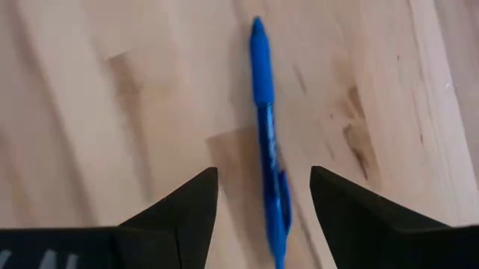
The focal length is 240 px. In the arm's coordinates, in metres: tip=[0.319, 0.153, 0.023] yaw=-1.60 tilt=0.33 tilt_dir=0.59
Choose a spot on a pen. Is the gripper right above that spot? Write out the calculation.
Pen: pixel (275, 190)
Going straight down, the gripper lands at: (272, 163)
Gap right in the picture ≈ 0.001 m
Gap up in the picture ≈ -0.015 m
Picture right, in the arm's axes = (cos(yaw), sin(yaw)) = (cos(-1.60), sin(-1.60)) = (-0.029, -1.000)
Picture up, in the arm's axes = (-sin(yaw), cos(yaw)) = (1.000, -0.029)
Move = gap right × picture right + gap up × picture up = 0.001 × (-0.029, -1.000) + (-0.015) × (1.000, -0.029) = (-0.015, -0.001) m
Goal = tip + move = (0.319, 0.153) + (-0.015, -0.001) = (0.304, 0.152) m
Distance to move = √((-0.015)² + (-0.001)²) = 0.015 m
Lined up (within 0.02 m)? 0.015 < 0.02, so yes
